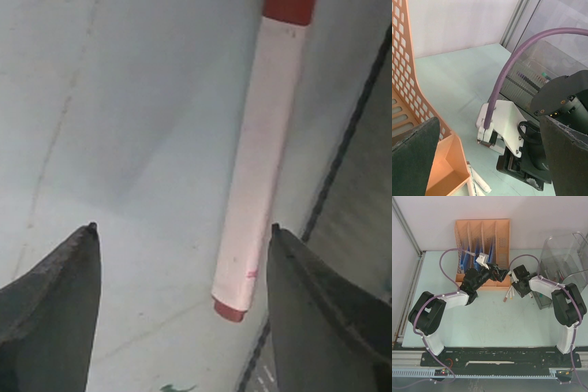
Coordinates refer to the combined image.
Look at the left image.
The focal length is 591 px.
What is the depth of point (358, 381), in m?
0.070
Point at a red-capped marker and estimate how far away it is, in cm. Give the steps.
Position in the image: (268, 117)
Endpoints: (246, 99), (291, 107)
Span in pixels = sqrt((291 - 246)^2 + (107 - 99)^2) = 46 px
Real span: about 1.2 cm
Depth = focal length * real span / span in pixels = 591 * 1.2 / 46 = 15.4 cm
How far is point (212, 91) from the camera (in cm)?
15.7
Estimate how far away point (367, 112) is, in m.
0.170
